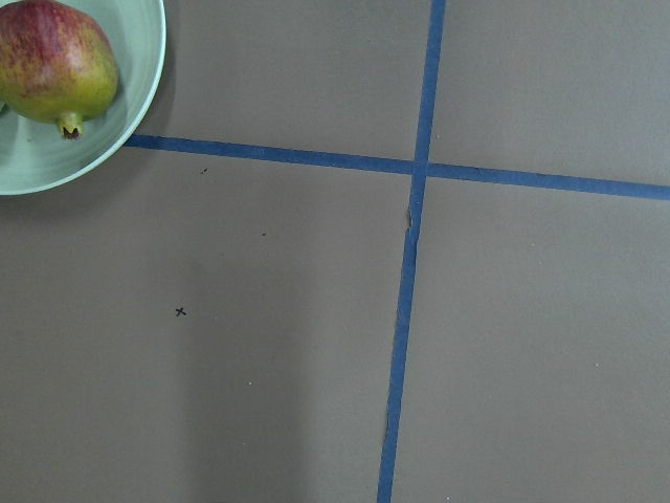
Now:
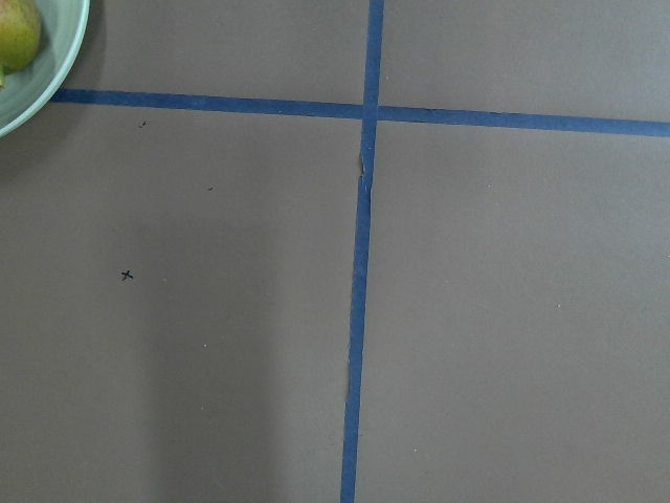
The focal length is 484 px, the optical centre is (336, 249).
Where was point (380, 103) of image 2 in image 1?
[430, 160]
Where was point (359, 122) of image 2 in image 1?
[409, 177]
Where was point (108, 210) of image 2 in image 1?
[167, 249]
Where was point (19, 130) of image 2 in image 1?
[89, 170]
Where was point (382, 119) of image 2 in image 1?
[431, 176]
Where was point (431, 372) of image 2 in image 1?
[468, 423]
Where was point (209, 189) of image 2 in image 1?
[263, 234]
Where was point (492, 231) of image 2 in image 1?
[534, 288]
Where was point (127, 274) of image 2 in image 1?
[180, 310]
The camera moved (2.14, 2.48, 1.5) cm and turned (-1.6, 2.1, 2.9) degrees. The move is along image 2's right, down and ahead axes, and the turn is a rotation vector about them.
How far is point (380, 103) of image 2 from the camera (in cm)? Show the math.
Same point in image 1: (430, 160)
Lens distortion: small
With the camera's turn undone = (430, 160) rotated by (1.6, -2.1, -2.9) degrees = (407, 142)
Parallax in y = 142 − 103 = 39 px
Pixels from centre = 142 − 249 = -107 px
Depth = (focal length × move down − pixels from centre × move ahead) / parallax = (484 × 2.48 − (-107) × 1.5) / 39 = (1200.32 − (-160.5)) / 39 = 1360.82 / 39 = 34.9 cm
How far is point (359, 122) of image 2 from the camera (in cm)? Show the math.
Same point in image 1: (409, 177)
Lens distortion: small
With the camera's turn undone = (409, 177) rotated by (1.6, -2.1, -2.9) degrees = (387, 160)
Parallax in y = 160 − 122 = 38 px
Pixels from centre = 160 − 249 = -89 px
Depth = (focal length × move down − pixels from centre × move ahead) / parallax = (484 × 2.48 − (-89) × 1.5) / 38 = (1200.32 − (-133.5)) / 38 = 1333.82 / 38 = 35.1 cm
